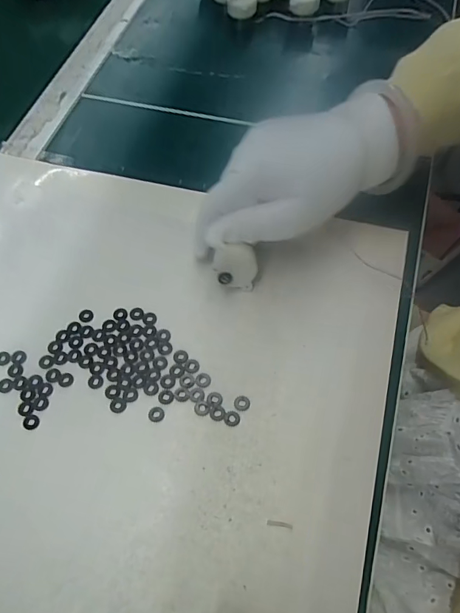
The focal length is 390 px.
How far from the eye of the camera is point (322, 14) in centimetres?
49.1

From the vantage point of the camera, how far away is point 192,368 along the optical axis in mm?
271

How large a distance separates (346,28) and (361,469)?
0.475 meters

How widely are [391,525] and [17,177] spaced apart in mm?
459

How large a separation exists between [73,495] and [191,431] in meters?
0.084

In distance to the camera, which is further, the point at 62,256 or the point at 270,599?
the point at 62,256

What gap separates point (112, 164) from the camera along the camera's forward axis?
38.5 centimetres

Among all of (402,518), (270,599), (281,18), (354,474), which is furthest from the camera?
(281,18)

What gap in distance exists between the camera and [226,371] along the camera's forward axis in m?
0.270

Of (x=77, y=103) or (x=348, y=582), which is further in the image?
(x=77, y=103)

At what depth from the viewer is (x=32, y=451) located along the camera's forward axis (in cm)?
23.7

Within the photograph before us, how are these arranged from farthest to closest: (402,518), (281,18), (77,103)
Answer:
(281,18), (77,103), (402,518)

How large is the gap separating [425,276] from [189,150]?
980mm

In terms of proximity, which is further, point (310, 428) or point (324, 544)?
point (310, 428)

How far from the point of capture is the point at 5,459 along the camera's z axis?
0.765 feet

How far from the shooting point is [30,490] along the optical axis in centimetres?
22.2

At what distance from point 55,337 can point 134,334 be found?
2.32 inches

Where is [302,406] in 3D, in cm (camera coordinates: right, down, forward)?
(4.8, 7.1, 25.2)

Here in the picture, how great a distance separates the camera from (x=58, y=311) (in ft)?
0.972

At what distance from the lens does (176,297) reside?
30.3 cm

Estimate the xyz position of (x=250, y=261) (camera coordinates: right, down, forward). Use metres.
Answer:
(0.014, -0.026, 0.291)

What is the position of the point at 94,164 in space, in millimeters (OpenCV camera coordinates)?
(-127, -122, 384)
